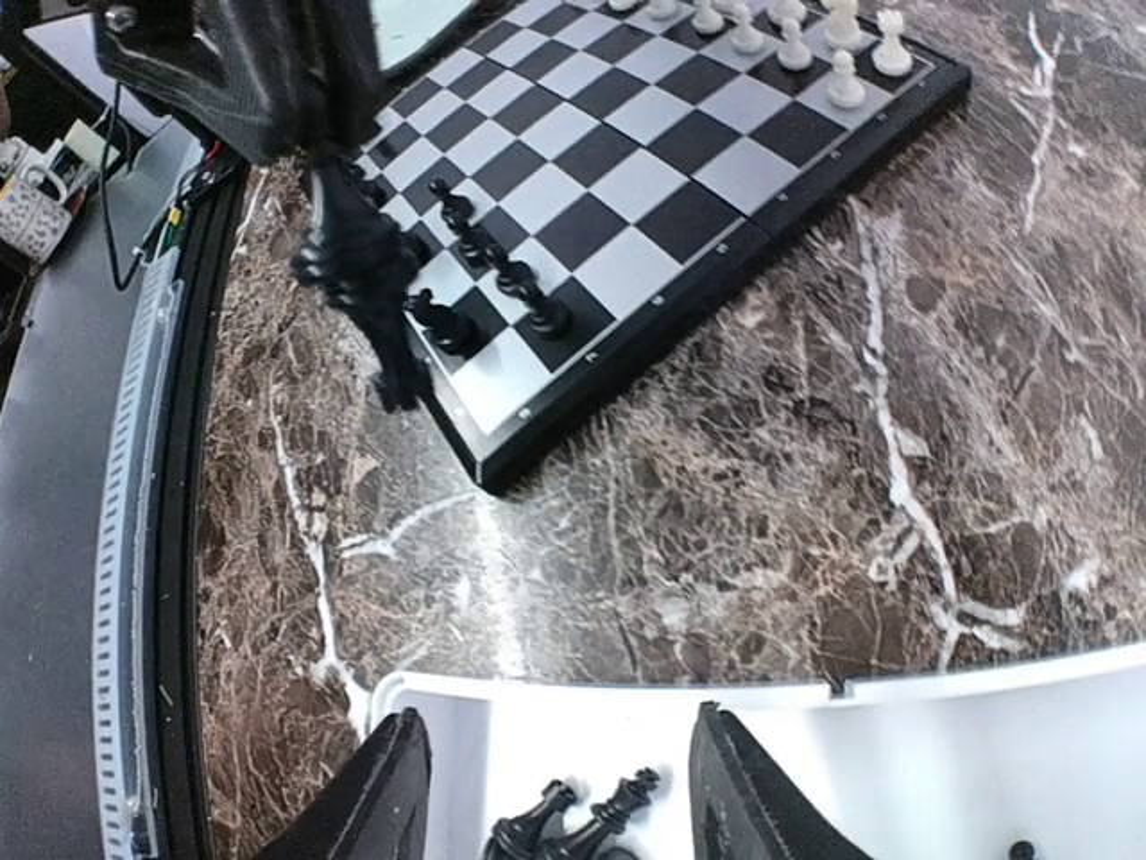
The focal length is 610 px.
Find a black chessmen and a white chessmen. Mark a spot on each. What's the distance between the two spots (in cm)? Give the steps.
Black chessmen: at (448, 326), depth ≈ 24.1 cm
White chessmen: at (846, 88), depth ≈ 20.9 cm
Gap across the image ≈ 19.3 cm
Depth gap = 24.1 - 20.9 = 3.2 cm
Total distance = √(gap across the image² + depth gap²) = √(19.3² + 3.2²) = 19.6 cm
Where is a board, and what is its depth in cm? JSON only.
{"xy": [638, 160], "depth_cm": 24.6}
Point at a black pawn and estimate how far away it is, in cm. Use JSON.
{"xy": [598, 828], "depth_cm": 16.0}
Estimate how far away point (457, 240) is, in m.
0.270
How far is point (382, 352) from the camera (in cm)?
10.1
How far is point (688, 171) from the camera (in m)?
0.234
